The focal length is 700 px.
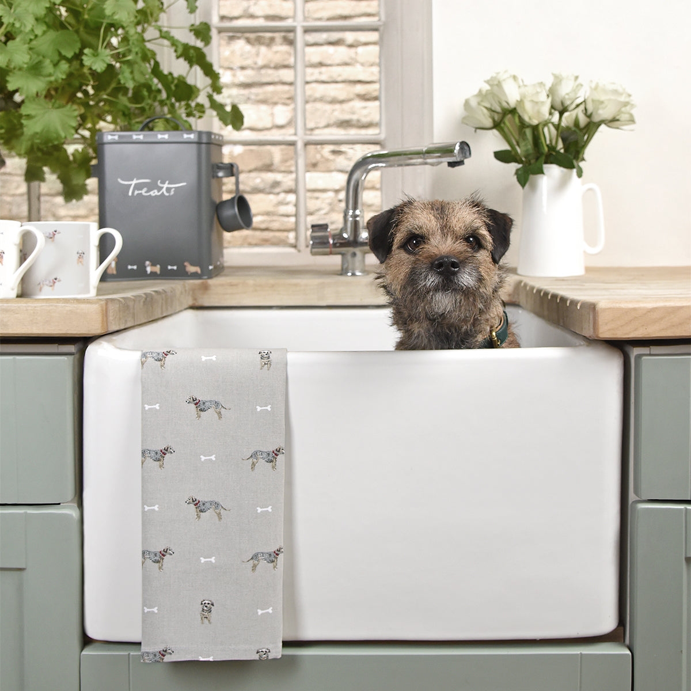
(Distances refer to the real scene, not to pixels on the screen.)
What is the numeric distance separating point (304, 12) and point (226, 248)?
0.70m

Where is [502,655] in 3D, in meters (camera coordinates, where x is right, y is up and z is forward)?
(0.20, -0.40, 0.89)

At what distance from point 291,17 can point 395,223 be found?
1077 mm

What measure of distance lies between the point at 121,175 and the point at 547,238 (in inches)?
34.9

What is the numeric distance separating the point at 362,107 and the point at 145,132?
84 cm

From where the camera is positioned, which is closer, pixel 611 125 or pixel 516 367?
pixel 516 367

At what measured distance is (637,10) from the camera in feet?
5.41

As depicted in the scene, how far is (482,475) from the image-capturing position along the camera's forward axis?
0.86m

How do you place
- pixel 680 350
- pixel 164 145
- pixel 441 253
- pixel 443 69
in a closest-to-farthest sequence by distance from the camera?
pixel 680 350
pixel 441 253
pixel 164 145
pixel 443 69

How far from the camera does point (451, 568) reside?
2.88ft

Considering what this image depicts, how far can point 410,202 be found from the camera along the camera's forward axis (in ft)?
4.12

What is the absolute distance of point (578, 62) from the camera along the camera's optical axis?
166 centimetres

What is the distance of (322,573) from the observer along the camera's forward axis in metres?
0.88

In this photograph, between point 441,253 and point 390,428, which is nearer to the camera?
point 390,428

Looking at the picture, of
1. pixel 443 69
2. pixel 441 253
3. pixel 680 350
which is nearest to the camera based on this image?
pixel 680 350

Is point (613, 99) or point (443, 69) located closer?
point (613, 99)

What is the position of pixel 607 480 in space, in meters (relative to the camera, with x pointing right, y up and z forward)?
(0.33, -0.17, 0.87)

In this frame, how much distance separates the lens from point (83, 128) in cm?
165

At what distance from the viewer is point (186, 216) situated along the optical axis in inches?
55.9

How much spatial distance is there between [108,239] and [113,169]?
0.14 m

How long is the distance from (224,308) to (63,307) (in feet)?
1.96

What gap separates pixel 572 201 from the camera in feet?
4.85

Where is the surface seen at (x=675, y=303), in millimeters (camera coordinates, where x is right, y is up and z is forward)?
(397, 51, 839)
